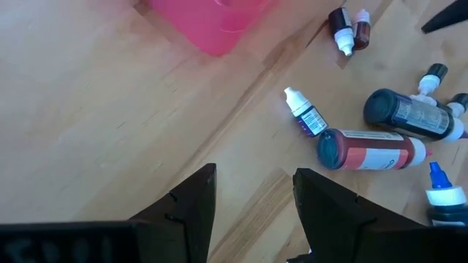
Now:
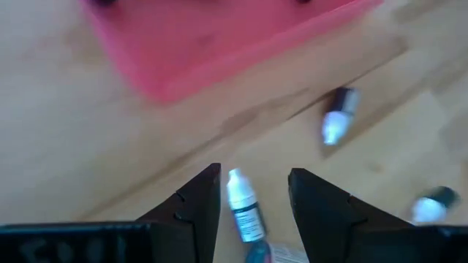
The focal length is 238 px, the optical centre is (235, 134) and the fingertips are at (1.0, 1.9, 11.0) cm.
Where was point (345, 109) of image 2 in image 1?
[347, 25]
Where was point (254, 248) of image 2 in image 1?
[322, 137]
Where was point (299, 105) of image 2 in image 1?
[310, 34]
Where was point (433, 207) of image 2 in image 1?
[432, 79]
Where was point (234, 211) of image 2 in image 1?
[299, 116]
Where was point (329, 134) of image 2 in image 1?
[345, 47]
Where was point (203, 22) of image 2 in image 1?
out of view
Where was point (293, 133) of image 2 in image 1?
[315, 55]
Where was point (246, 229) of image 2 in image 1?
[313, 125]
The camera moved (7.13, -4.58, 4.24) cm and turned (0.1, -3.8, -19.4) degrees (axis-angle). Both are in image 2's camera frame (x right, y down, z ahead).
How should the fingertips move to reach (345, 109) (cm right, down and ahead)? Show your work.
Match in image 1: (347, 25)
Lens distortion: small
Without the rotation = (347, 25) rotated by (-0.1, 3.8, 19.4) degrees = (398, 69)
Parallax in x = 398 − 345 = 53 px
Pixels from centre = 398 − 235 = 163 px
Depth = (focal length × move right − pixels from centre × move ahead) ÷ parallax = (238 × 7.13 − 163 × 4.24) ÷ 53 = (1696.94 − 691.12) ÷ 53 = 1005.82 ÷ 53 = 19.0 cm
Right of the camera = (x − centre x) × depth ÷ focal length = (345 − 235) × 19.0 ÷ 238 = 8.8 cm
Down from the camera = (y − centre y) × depth ÷ focal length = (109 − 134) × 19.0 ÷ 238 = -2.0 cm
Offset = (right, down, depth) − fingertips = (8.8, -2.0, 19.0) − (1.0, 1.9, 11.0) = (7.8, -3.9, 8.0) cm
Between the fingers? no
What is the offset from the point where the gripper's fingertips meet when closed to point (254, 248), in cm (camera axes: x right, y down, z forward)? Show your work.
Match in image 1: (322, 137)
Lens distortion: small
Without the rotation = (322, 137) rotated by (-0.1, 3.8, 19.4) degrees = (334, 170)
Parallax in x = 334 − 254 = 80 px
Pixels from centre = 334 − 235 = 99 px
Depth = (focal length × move right − pixels from centre × move ahead) ÷ parallax = (238 × 7.13 − 99 × 4.24) ÷ 80 = (1696.94 − 419.76) ÷ 80 = 1277.18 ÷ 80 = 16.0 cm
Right of the camera = (x − centre x) × depth ÷ focal length = (254 − 235) × 16.0 ÷ 238 = 1.3 cm
Down from the camera = (y − centre y) × depth ÷ focal length = (248 − 134) × 16.0 ÷ 238 = 7.7 cm
Offset = (right, down, depth) − fingertips = (1.3, 7.7, 16.0) − (1.0, 1.9, 11.0) = (0.3, 5.8, 5.0) cm
Between the fingers? no
